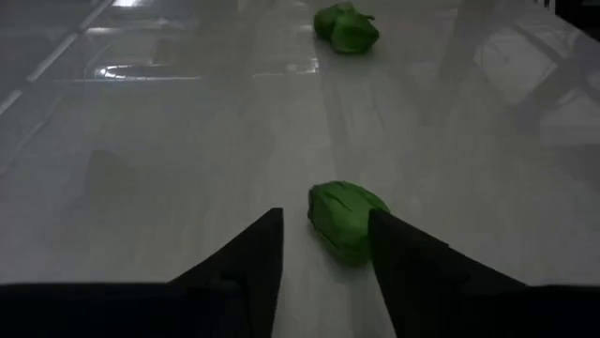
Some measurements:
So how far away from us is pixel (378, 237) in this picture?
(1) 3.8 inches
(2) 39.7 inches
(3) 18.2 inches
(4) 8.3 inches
1
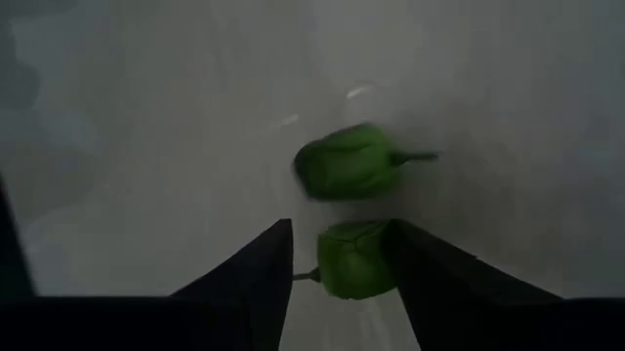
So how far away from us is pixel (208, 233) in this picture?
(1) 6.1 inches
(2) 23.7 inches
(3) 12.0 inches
1
